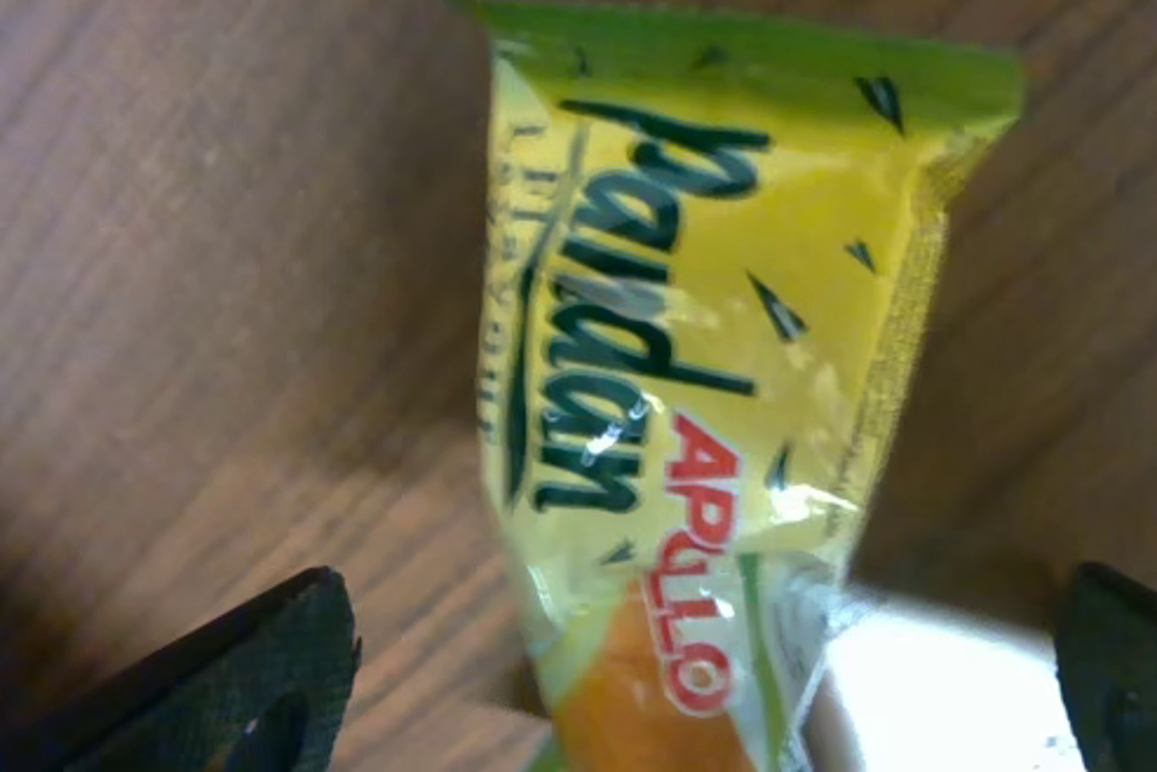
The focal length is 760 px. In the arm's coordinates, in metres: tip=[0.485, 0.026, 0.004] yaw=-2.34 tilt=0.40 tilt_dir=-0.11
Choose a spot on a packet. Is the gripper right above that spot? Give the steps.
Packet: pixel (735, 153)
Where the gripper would land: (693, 625)
Offset right in the image ≈ 0.009 m
Offset up in the image ≈ 0.056 m
Image right, in the arm's axes = (cos(yaw), sin(yaw)) = (cos(-2.34), sin(-2.34)) = (-0.696, -0.718)
Image up, in the arm's axes = (-sin(yaw), cos(yaw)) = (0.718, -0.696)
Move = offset right * image right + offset up * image up = 0.009 * (-0.696, -0.718) + 0.056 * (0.718, -0.696) = (0.034, -0.045) m
Goal = tip + move = (0.485, 0.026) + (0.034, -0.045) = (0.519, -0.019) m
Distance to move = sqrt(0.034^2 + (-0.045)^2) = 0.056 m
Lined up (within 0.02 m)? 0.056 >= 0.02, so no
